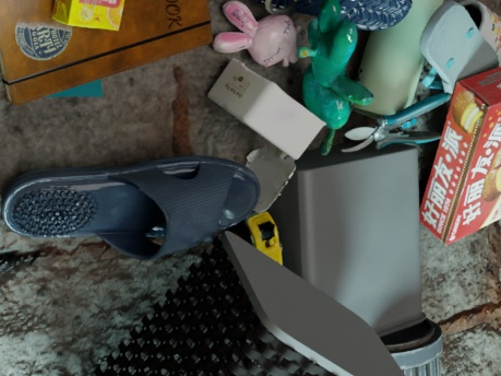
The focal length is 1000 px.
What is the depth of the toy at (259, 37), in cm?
113.3
